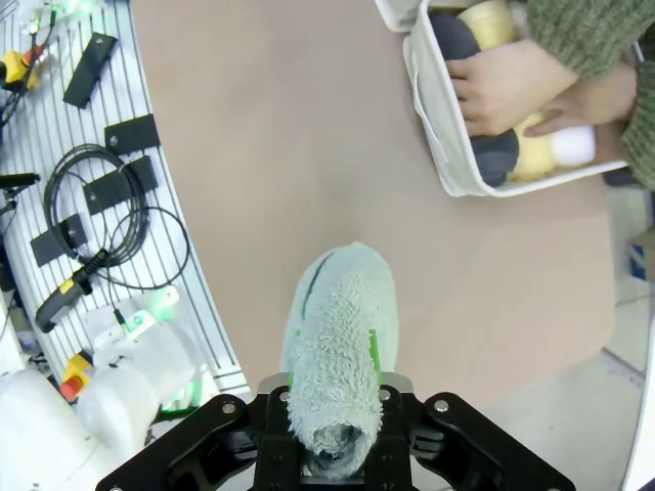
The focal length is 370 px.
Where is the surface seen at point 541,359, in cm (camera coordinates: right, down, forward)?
(33.6, 16.6, 50.3)

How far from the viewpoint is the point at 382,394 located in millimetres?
104

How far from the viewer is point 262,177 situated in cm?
45.0

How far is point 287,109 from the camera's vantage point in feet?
1.43

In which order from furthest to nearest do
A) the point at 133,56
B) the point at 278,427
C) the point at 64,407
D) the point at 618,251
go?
the point at 618,251
the point at 133,56
the point at 64,407
the point at 278,427

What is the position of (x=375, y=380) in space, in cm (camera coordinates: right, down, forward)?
(1.3, 3.5, 10.0)

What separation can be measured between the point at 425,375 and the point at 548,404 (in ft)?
5.05

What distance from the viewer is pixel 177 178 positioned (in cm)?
44.8

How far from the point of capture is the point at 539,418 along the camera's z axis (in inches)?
61.36

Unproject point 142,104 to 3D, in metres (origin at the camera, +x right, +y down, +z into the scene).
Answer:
(-0.330, -0.265, 0.565)

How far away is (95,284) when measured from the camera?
608 millimetres

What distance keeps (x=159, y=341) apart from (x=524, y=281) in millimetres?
588

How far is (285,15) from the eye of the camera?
0.41 m

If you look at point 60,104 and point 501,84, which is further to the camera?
point 60,104

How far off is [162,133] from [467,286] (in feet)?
1.49

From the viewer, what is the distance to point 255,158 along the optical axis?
44.6cm

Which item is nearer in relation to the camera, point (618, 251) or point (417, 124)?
point (417, 124)

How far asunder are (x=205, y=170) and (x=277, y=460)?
0.43m

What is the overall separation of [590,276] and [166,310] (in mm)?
721

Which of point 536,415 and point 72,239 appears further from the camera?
point 536,415

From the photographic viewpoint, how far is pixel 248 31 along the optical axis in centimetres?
41.4

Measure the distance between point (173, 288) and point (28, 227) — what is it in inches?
14.45

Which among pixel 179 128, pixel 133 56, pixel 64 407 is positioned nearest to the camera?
pixel 64 407
